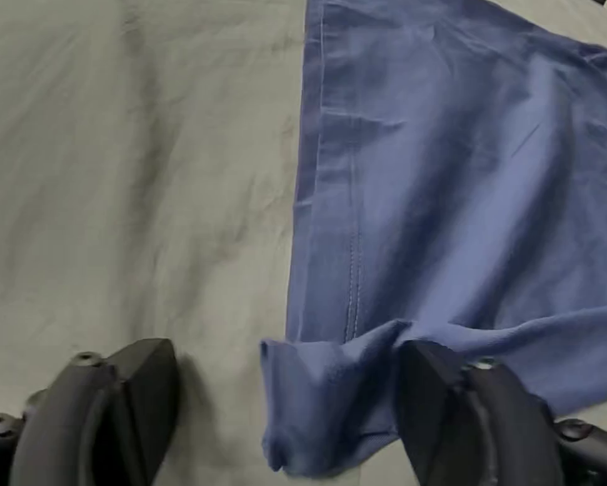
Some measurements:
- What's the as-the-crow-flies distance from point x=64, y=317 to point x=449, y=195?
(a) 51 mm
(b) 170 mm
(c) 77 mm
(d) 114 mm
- (b) 170 mm
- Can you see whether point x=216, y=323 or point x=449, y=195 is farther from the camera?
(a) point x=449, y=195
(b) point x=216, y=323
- (a) point x=449, y=195
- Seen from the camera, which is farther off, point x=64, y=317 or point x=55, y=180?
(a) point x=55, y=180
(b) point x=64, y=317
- (a) point x=55, y=180
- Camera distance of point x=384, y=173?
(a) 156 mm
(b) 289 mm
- (a) 156 mm
